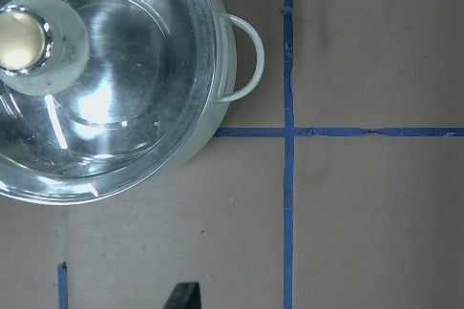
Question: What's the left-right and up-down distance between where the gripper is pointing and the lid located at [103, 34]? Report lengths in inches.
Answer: left: 7.8 in; up: 4.6 in

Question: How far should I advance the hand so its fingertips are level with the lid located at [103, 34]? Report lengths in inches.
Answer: 10.7 in

